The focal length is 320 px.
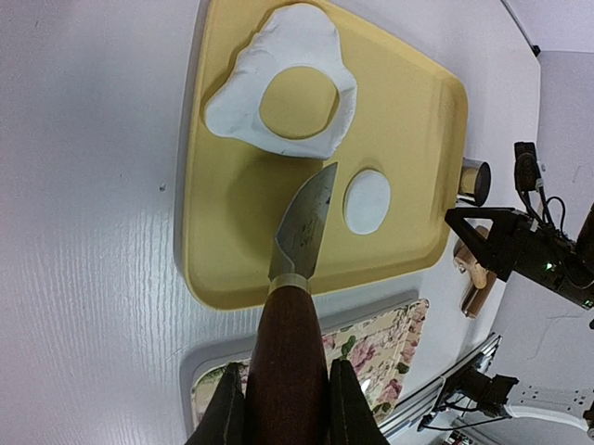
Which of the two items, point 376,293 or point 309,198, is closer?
point 309,198

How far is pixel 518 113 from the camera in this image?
0.462m

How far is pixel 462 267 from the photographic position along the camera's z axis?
40.1 cm

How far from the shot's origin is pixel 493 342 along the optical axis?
0.656m

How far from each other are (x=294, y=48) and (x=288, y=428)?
20.0cm

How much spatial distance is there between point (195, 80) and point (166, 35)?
33 mm

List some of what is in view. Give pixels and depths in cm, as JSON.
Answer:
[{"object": "scraper", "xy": [285, 335], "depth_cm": 9.4}, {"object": "metal blade", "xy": [306, 223], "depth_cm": 16.3}]

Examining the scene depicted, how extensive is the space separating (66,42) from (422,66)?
30.1 centimetres

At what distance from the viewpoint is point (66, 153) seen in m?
0.137

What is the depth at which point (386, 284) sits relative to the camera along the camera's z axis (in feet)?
1.031

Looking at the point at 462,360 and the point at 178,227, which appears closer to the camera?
the point at 178,227

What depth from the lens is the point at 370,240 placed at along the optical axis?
0.282m

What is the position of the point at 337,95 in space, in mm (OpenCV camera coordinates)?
(36, -91, 223)

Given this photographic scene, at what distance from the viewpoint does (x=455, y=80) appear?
0.302m

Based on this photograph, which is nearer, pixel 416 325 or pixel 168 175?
pixel 168 175

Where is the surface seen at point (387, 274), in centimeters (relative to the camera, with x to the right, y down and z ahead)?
(9.9, 5.8, 30.4)

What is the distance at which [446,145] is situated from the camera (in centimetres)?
32.4

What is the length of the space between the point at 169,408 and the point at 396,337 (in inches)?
10.16
